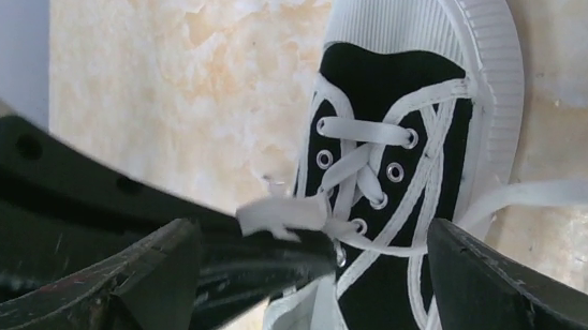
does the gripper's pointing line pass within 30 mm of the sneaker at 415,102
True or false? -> false
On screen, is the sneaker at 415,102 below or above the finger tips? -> above
